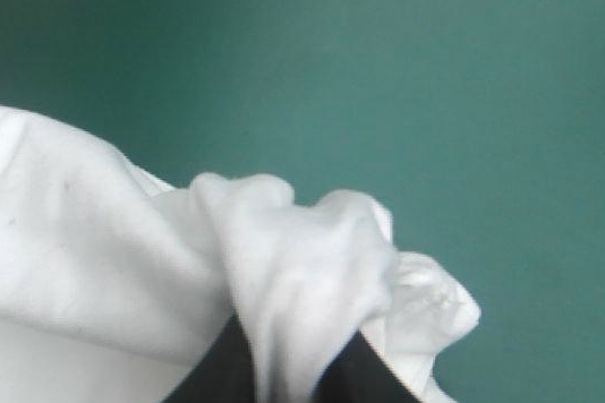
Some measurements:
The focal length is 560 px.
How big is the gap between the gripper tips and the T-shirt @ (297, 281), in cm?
2.5
